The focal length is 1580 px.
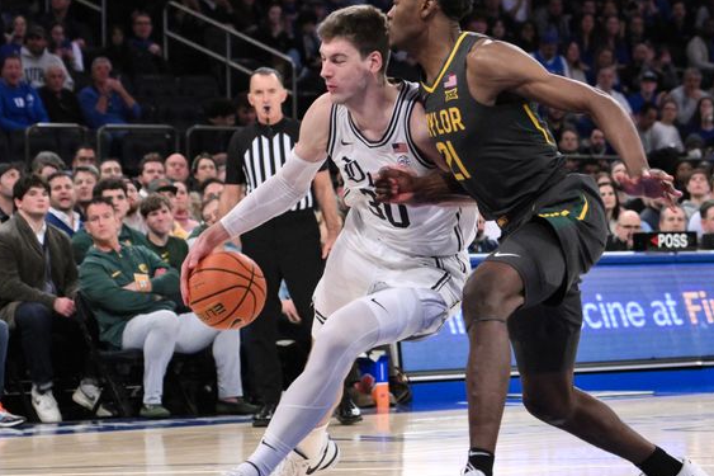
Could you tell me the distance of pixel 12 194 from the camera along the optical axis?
1242 cm

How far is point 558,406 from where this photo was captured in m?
5.64

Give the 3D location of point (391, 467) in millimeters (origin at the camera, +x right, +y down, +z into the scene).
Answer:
(168, 1125, 7754)

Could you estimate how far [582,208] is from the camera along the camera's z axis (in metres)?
5.53

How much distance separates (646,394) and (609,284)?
116 cm

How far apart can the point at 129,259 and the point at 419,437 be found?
3.21 m

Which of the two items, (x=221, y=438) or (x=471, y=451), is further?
(x=221, y=438)

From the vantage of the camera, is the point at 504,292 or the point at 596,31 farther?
the point at 596,31

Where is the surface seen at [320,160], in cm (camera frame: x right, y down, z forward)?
(-15, -31, 641)

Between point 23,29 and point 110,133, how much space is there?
5.76 ft

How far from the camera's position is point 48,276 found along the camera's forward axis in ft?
38.8

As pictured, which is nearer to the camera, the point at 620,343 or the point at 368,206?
the point at 368,206

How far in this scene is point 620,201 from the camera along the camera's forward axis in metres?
17.4

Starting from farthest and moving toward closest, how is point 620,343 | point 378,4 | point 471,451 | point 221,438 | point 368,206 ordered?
point 378,4, point 620,343, point 221,438, point 368,206, point 471,451

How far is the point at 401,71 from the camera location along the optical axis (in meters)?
20.0

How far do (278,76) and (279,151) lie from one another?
1.73 feet

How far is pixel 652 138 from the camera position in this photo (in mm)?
20529

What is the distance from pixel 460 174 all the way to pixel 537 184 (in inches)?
10.9

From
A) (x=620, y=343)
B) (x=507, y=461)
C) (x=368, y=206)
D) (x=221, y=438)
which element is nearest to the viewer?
(x=368, y=206)

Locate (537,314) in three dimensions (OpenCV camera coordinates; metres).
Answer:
(0.63, 0.27, 5.56)

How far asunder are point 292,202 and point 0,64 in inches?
437

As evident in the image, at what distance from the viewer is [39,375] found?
1131 cm

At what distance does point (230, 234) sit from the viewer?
6.35 metres
